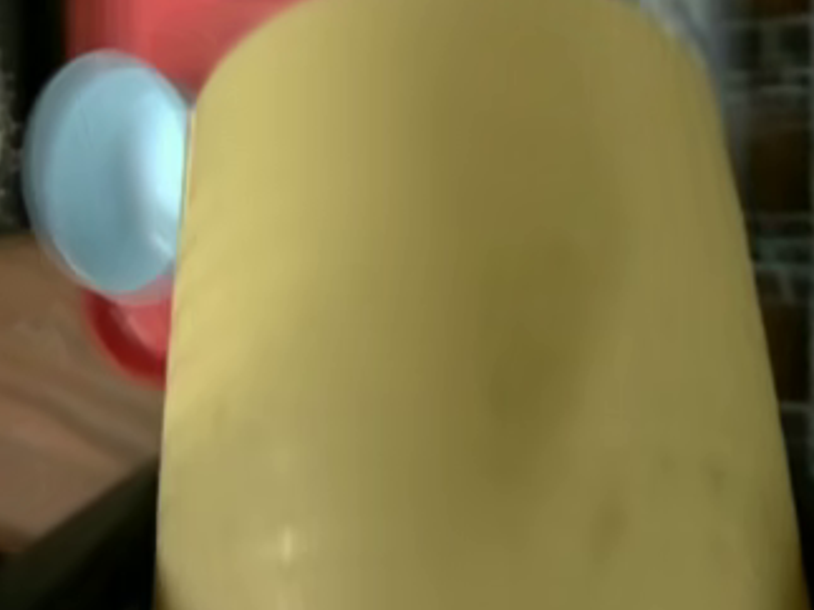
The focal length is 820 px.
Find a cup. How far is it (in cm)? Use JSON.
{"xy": [467, 301], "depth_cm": 7.1}
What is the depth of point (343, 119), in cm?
7.9
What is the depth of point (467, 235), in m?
0.07
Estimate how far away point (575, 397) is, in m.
0.07
